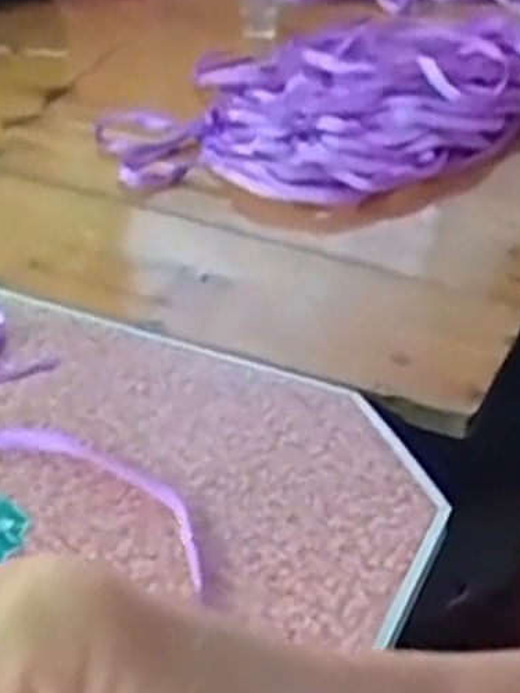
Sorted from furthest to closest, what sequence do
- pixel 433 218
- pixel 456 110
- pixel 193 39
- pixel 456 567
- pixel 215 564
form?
pixel 456 567
pixel 193 39
pixel 456 110
pixel 433 218
pixel 215 564

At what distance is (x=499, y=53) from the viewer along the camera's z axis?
96.5 cm

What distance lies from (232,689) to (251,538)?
0.963ft

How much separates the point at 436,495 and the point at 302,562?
0.247 ft

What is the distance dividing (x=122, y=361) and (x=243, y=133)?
11.22 inches

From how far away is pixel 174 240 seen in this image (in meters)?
0.684

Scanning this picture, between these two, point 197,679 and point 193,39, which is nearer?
point 197,679

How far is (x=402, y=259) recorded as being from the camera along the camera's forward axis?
704 mm

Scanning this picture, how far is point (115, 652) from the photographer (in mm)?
173

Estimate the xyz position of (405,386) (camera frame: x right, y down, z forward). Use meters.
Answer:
(0.075, 0.021, 0.577)

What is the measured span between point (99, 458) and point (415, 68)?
490 millimetres

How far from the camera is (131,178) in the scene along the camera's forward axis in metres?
0.765

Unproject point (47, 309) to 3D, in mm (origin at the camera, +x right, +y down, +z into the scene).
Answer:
(-118, -20, 620)

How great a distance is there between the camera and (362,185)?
771mm

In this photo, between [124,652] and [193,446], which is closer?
[124,652]

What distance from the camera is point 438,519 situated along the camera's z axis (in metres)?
0.485

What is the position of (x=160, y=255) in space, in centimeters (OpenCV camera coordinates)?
(-6.0, -5.4, 67.5)

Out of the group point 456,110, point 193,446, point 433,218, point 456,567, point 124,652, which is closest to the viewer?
point 124,652

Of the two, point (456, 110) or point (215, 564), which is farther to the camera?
point (456, 110)

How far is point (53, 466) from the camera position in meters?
0.505

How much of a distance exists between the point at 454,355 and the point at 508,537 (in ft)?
2.789

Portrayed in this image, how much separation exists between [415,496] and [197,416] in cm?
11.5

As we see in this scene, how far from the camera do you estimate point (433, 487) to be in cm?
50.3
